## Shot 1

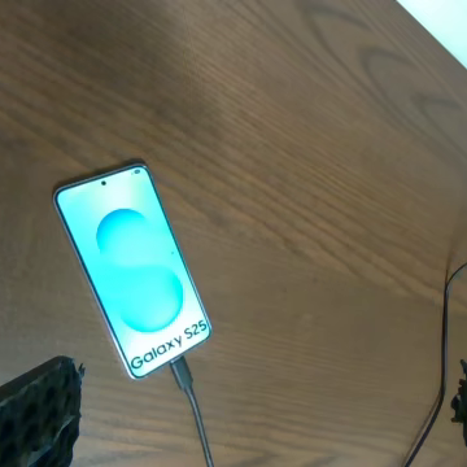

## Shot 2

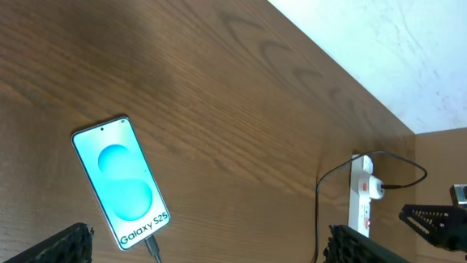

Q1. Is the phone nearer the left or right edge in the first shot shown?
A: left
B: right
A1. A

